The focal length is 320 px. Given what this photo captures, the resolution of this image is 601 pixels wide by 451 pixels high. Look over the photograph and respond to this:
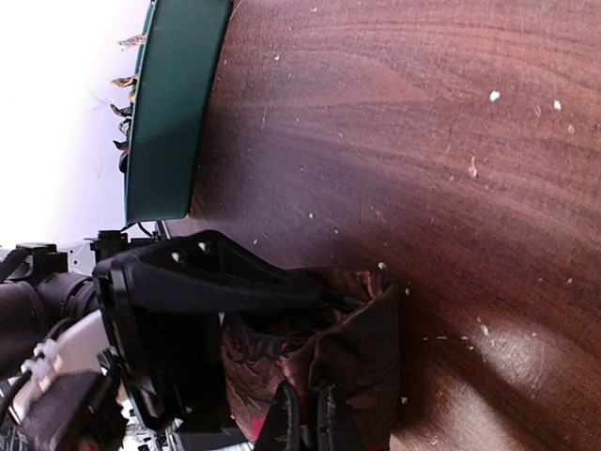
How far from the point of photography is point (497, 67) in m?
0.081

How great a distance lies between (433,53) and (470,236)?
0.226 ft

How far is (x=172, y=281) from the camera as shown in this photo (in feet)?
0.381

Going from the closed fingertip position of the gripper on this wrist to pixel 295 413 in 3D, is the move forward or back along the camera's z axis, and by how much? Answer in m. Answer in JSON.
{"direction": "back", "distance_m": 0.020}

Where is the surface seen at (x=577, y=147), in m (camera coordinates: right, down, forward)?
(0.074, -0.021, 0.063)

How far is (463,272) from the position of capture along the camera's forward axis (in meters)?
0.096

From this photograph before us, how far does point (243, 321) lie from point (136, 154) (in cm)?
27.9

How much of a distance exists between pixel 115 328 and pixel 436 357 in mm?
138

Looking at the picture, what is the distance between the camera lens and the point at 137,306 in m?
0.121

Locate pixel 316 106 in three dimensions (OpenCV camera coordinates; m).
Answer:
(0.006, -0.063, 0.164)

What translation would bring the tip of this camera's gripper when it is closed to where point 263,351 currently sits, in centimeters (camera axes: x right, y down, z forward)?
(-1.6, -1.2, 0.8)

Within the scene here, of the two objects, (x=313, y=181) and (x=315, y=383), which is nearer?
(x=315, y=383)

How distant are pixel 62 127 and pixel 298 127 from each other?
660mm

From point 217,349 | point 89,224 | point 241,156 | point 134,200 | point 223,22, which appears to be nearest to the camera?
point 217,349

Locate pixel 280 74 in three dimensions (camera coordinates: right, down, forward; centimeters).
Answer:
(-1.7, -9.9, 19.7)

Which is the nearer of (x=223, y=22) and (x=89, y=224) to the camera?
(x=223, y=22)

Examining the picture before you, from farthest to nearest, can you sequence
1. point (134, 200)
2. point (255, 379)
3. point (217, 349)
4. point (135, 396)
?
point (134, 200)
point (217, 349)
point (135, 396)
point (255, 379)

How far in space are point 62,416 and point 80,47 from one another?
0.730 m

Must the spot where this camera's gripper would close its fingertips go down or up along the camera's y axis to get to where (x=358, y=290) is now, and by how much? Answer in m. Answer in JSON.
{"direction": "up", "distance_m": 0.028}

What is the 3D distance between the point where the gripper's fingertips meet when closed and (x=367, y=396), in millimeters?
21

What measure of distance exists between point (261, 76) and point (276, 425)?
223mm

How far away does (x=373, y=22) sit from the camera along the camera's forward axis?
12.5 centimetres

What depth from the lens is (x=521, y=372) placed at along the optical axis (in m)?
0.075

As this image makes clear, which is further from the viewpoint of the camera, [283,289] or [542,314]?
[283,289]

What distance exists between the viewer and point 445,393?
3.88 inches

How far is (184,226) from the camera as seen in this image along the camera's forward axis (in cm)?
42.3

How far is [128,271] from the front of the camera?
0.382 feet
